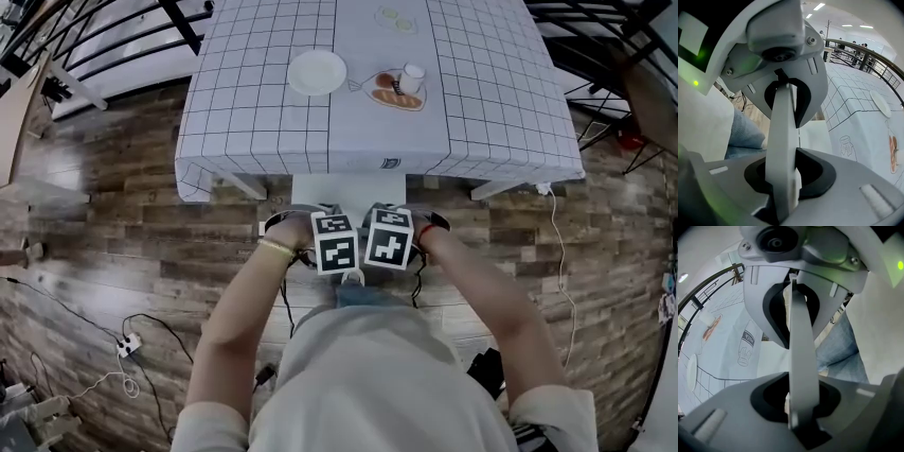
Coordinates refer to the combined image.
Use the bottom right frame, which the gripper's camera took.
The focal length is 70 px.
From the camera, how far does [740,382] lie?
0.174m

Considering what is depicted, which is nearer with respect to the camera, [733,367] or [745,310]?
[733,367]

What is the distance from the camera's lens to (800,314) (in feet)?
0.256

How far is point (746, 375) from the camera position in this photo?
215 mm

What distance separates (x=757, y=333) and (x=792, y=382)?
33.4 centimetres

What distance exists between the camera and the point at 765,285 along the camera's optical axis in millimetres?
43

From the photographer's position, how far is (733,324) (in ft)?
0.582

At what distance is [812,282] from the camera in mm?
41

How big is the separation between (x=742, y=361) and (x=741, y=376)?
5.4 centimetres

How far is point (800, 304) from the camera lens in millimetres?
87

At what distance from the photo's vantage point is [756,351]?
0.313m

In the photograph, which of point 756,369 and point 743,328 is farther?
point 756,369

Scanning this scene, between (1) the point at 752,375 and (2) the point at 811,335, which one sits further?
(1) the point at 752,375

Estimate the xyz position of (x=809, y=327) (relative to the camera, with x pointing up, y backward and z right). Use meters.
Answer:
(0.013, -0.072, 0.020)

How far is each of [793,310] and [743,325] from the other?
22.9 cm

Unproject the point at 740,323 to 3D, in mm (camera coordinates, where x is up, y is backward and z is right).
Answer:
(55, -201, -181)
